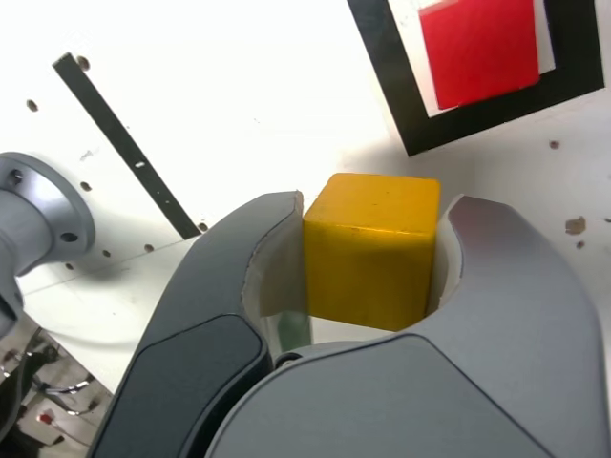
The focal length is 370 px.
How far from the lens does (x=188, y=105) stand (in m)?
0.239

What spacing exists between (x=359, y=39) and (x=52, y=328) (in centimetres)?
47.0

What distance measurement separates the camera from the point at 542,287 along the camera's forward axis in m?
0.069

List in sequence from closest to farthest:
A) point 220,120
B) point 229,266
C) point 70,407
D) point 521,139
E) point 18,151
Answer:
point 229,266 < point 521,139 < point 220,120 < point 18,151 < point 70,407

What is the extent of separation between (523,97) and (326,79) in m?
0.104

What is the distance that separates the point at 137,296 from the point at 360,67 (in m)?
0.298

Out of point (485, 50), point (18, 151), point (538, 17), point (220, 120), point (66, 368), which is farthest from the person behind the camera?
point (66, 368)

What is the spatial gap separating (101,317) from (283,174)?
0.952 ft

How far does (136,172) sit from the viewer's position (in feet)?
0.920

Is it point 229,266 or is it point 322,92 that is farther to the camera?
point 322,92

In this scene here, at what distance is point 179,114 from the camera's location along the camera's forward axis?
245 millimetres

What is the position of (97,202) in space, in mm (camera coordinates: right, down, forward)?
(-170, -22, 308)

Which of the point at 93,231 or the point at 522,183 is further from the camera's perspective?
the point at 93,231

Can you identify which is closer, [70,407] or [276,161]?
[276,161]

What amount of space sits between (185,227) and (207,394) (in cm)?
25.2

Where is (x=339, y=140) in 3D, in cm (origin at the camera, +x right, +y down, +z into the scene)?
(2.2, -5.4, 22.8)

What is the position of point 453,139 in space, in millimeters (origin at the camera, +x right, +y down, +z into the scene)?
(86, -51, 211)

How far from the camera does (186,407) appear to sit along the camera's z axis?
0.197ft

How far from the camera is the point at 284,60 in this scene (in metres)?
0.209

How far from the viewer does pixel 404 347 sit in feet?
0.199

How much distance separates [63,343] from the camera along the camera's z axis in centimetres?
46.1

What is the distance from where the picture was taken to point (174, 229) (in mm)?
303

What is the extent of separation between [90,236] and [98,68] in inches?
5.88
